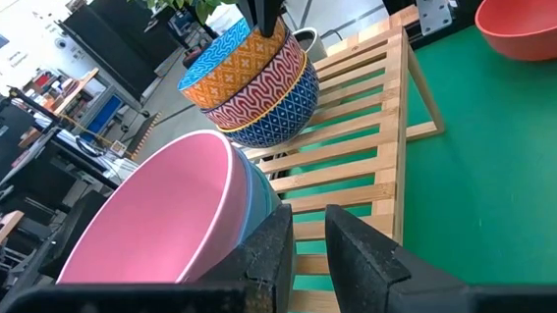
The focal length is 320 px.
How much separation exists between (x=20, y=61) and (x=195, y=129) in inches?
111.35

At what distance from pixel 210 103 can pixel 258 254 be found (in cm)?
23.3

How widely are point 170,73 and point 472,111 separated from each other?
18.511ft

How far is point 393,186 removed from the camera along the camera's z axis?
0.749 feet

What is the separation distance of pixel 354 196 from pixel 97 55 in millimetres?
5518

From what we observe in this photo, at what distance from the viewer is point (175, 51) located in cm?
536.5

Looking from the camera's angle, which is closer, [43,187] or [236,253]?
[236,253]

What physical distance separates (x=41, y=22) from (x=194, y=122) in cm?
308.7

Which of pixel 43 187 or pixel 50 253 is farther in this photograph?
pixel 43 187

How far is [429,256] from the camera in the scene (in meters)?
0.35

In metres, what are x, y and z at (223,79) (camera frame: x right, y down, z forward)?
(-0.046, -0.064, 0.268)

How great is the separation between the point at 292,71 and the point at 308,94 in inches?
1.20

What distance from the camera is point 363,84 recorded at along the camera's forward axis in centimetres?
32.7

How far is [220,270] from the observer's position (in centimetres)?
6.3

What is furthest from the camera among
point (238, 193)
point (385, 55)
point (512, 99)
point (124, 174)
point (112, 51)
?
point (112, 51)

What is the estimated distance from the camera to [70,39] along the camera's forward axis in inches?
187.00

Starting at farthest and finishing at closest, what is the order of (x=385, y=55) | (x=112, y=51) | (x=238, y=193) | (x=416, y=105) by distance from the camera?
(x=112, y=51), (x=416, y=105), (x=385, y=55), (x=238, y=193)

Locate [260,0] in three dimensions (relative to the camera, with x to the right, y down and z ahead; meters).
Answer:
(-0.014, -0.124, 0.254)

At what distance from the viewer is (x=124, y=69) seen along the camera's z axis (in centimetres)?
498.9

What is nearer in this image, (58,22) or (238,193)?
(238,193)

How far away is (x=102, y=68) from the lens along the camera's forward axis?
15.891 ft

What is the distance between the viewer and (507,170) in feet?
1.16

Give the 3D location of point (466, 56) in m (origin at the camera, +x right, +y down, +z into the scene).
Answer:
(0.300, -0.160, 0.505)
